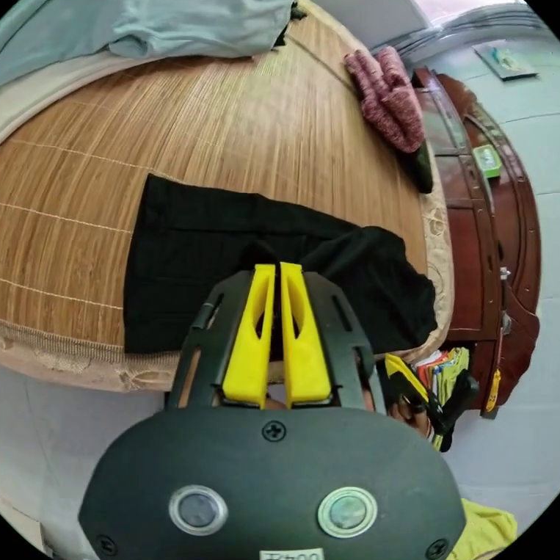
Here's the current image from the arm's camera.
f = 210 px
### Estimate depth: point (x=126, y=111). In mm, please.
150 mm

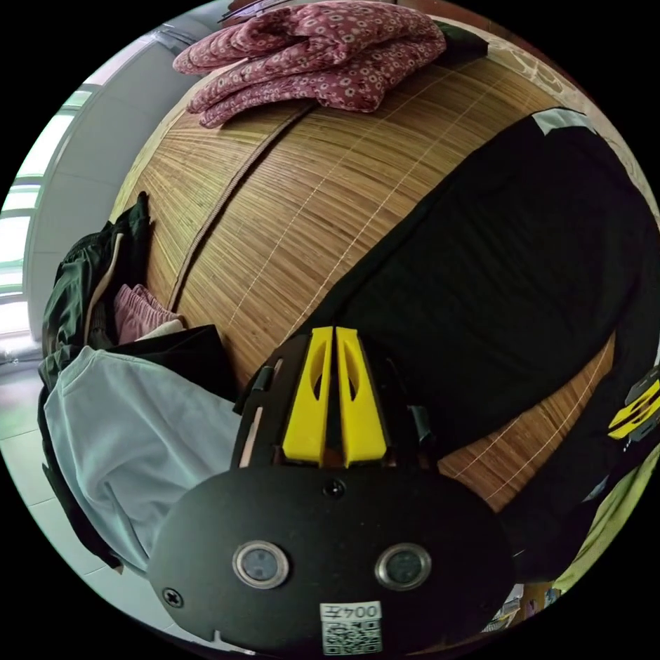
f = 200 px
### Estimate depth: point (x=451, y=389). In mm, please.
154 mm

